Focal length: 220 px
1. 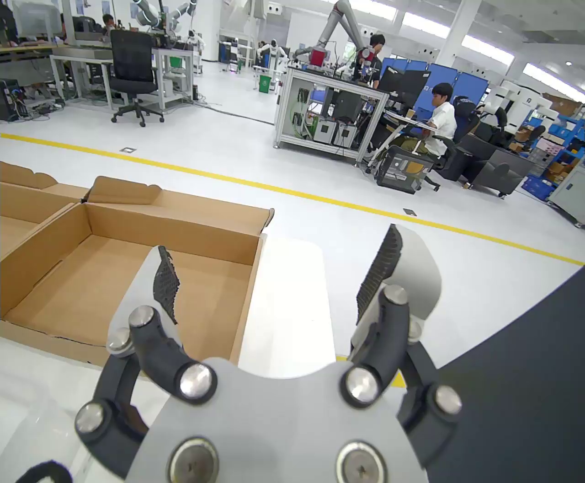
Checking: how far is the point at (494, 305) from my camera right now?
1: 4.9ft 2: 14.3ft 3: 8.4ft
1

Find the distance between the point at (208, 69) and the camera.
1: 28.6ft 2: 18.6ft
2

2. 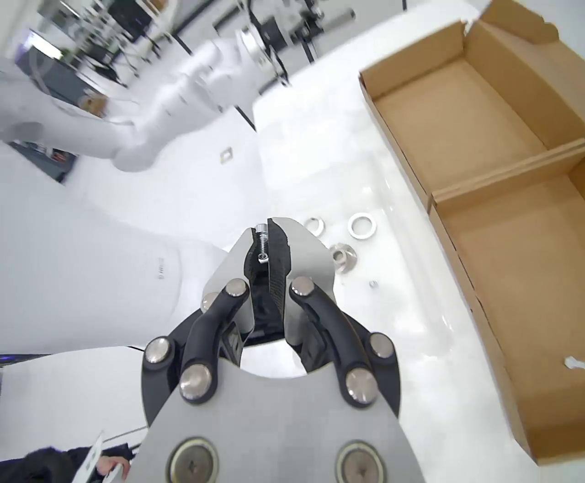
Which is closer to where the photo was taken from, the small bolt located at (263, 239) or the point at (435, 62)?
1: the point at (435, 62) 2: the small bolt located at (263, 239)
2

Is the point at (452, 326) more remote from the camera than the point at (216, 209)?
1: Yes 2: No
2

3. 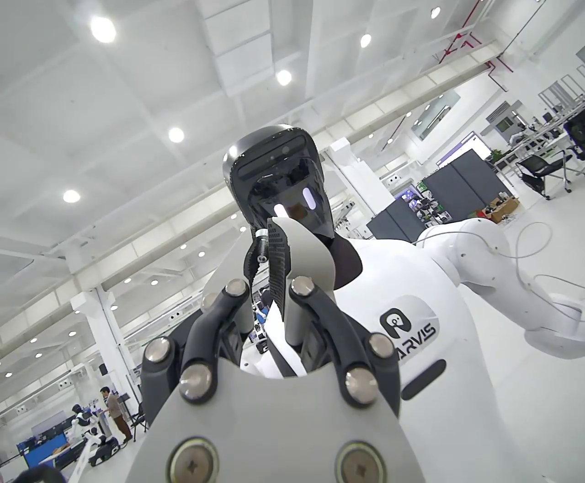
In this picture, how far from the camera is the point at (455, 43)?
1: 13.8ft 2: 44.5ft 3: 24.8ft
1

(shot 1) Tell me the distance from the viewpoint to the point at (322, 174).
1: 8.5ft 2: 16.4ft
1

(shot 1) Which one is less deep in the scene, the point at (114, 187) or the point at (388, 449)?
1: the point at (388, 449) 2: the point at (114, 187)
1

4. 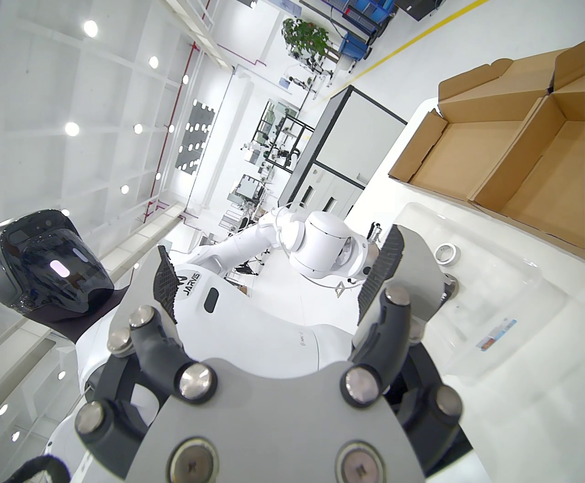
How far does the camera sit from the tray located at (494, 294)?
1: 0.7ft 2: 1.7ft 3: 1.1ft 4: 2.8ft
3

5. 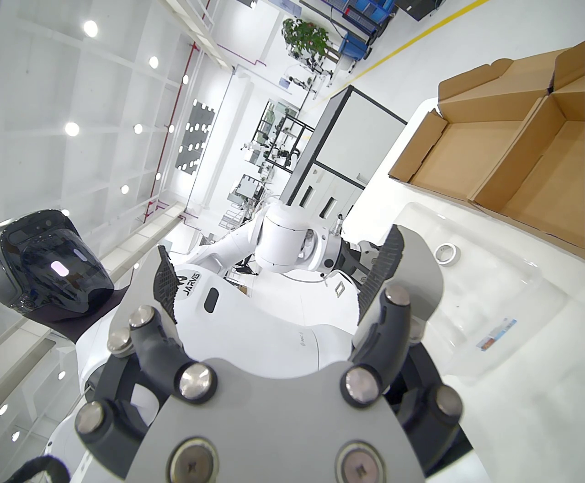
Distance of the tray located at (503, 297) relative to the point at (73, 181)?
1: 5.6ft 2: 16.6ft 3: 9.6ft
2

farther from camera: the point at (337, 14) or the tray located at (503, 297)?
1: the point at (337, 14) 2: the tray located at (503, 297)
1

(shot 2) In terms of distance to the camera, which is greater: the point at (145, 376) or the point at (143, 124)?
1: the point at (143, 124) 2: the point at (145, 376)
1

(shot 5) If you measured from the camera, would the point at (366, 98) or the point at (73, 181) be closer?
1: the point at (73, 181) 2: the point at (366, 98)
2

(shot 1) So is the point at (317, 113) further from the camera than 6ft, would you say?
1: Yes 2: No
1

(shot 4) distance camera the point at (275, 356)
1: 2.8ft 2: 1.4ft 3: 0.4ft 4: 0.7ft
2

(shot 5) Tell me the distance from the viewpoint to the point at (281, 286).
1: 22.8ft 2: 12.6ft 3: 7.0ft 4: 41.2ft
2

